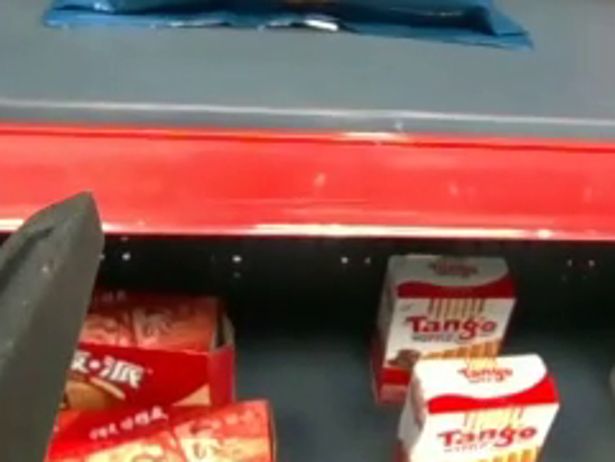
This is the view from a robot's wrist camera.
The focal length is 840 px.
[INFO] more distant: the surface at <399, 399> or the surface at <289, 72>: The surface at <399, 399>.
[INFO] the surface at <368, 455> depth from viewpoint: 71 cm.
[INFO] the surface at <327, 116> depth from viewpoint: 34 cm.
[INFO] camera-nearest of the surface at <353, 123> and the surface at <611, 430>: The surface at <353, 123>.
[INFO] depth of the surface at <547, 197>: 36 cm.
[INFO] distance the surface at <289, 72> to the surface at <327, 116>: 3 cm.
